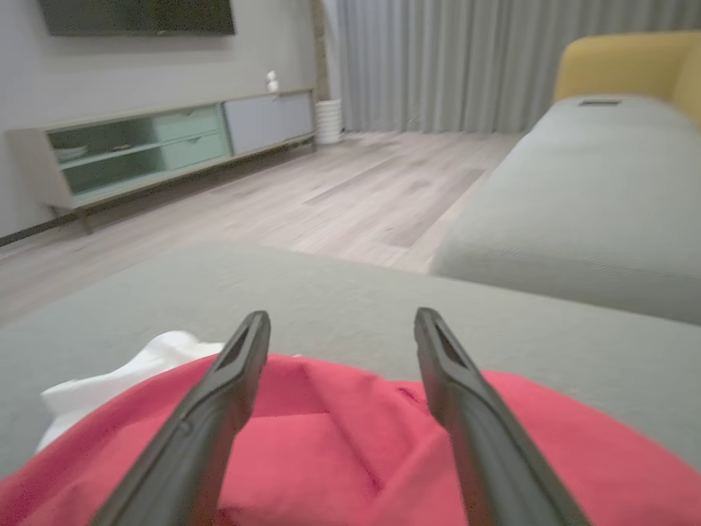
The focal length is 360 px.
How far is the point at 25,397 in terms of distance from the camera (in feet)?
0.867

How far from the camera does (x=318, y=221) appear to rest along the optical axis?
166.4cm

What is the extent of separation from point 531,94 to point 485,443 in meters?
3.773

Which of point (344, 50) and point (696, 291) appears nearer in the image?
point (696, 291)

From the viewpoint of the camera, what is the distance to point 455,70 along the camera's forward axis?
3.408m

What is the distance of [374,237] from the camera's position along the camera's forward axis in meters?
1.440

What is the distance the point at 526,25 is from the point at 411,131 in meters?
1.250

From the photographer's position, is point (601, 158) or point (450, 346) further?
point (601, 158)

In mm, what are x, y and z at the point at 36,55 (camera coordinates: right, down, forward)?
(-1510, -1003, 1695)

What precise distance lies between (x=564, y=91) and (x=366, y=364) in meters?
2.791

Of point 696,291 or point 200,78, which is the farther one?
point 200,78

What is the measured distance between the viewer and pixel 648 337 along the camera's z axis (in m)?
0.281

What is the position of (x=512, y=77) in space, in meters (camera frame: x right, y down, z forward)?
(1.380, -1.571, 3.213)

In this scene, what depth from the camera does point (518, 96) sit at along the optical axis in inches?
127.83

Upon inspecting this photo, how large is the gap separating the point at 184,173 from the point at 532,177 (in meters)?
1.964

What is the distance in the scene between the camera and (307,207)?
185.6cm

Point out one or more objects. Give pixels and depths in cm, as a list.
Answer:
- red cloth (336, 454): 16.3 cm

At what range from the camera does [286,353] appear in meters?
0.281
